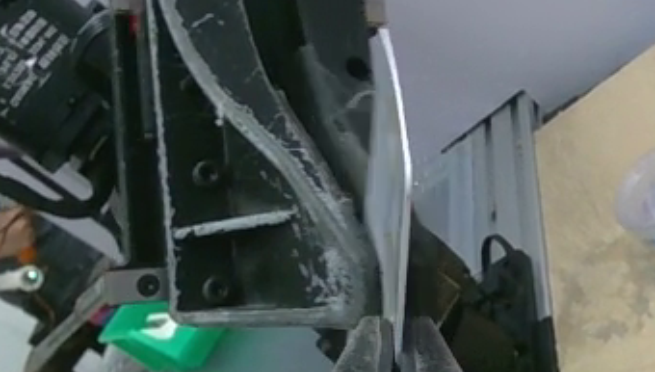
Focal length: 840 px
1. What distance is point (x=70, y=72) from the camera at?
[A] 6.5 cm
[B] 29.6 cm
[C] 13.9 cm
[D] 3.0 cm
[B]
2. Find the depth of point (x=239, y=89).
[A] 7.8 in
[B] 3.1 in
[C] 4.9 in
[A]
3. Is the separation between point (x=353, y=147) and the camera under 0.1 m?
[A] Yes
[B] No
[B]
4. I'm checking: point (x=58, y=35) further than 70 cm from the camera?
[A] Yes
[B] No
[B]
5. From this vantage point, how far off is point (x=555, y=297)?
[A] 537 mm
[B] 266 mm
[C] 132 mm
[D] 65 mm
[A]
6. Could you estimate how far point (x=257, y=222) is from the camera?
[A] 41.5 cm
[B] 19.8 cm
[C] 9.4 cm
[B]
